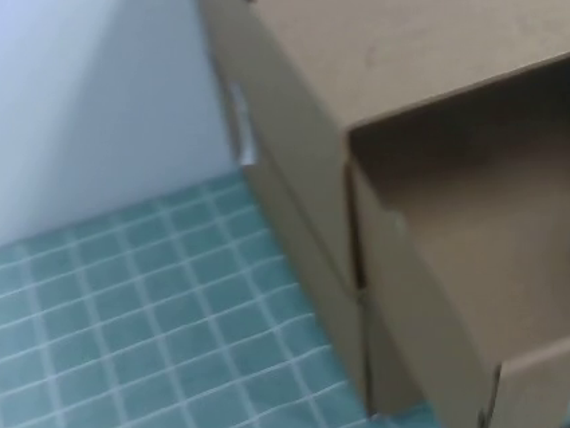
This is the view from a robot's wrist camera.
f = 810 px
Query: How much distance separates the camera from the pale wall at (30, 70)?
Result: 73.6 cm
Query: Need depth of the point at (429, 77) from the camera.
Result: 44.2 cm
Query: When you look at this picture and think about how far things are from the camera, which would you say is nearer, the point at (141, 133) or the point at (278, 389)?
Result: the point at (278, 389)
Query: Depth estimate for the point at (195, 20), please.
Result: 75.6 cm
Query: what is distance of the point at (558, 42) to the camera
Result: 44.6 cm
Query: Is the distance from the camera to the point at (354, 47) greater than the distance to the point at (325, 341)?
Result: no
